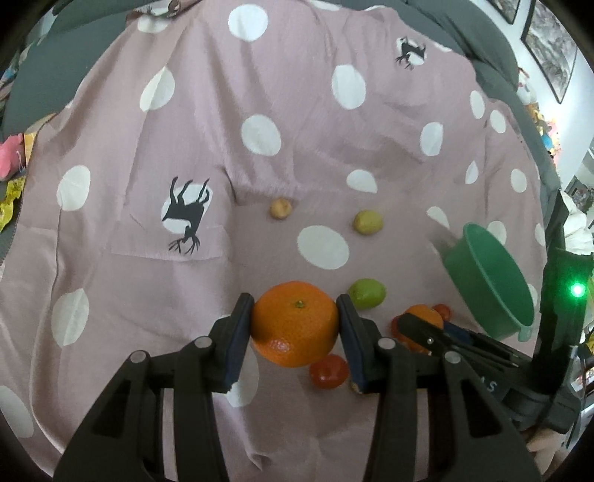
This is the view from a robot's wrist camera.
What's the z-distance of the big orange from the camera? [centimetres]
9.6

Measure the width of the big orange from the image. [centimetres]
4.1

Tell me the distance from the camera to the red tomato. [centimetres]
15.9

